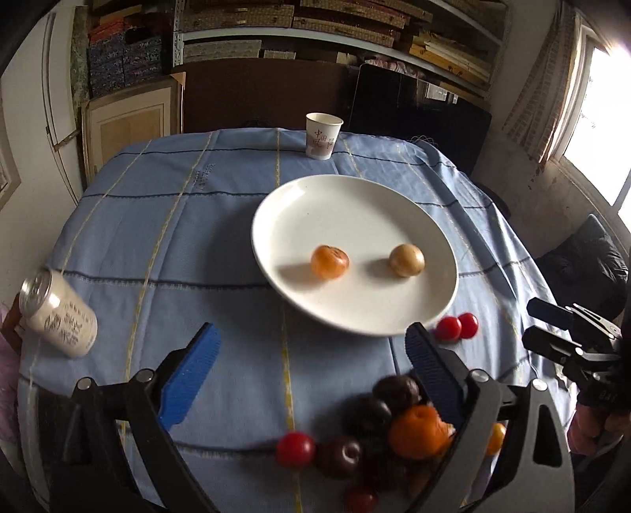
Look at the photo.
Query: Roughly how far is the spot at pixel (179,106) from the spot at pixel (151,102) in the actual scene? Report lengths in cm. Just the number.
Result: 16.4
Query: Roughly how far is the spot at pixel (395,244) from the spot at pixel (454,161) in the actual scene? Report lengths in cm. Just the number.
Result: 140.5
Query: Roughly how far is the spot at pixel (416,102) from the spot at pixel (309,274) in the actual scene? Report lengths in cm. Just the number.
Result: 127.2
Query: In this image, which is closer: the spot at pixel (454,161) or the spot at pixel (179,106)?
Result: spot at pixel (179,106)
Query: which one is more distant the spot at pixel (195,156) or the spot at pixel (151,102)
Result: spot at pixel (151,102)
Query: The spot at pixel (395,244) or the spot at pixel (309,274): which one is farther away from the camera?
Result: spot at pixel (395,244)
